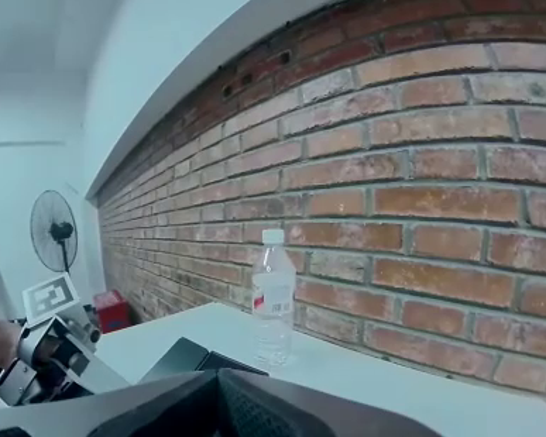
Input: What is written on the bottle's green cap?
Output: The bottle's cap is white, not green.
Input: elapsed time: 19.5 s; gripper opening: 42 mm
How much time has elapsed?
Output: 19.5 s
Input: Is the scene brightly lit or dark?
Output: Brightly lit.
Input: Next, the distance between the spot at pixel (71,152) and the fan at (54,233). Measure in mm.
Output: about 1122 millimetres
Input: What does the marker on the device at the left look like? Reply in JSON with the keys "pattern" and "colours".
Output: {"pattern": "blocky square marker", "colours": ["black", "white"]}
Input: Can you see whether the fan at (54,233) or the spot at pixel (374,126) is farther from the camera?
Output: the fan at (54,233)
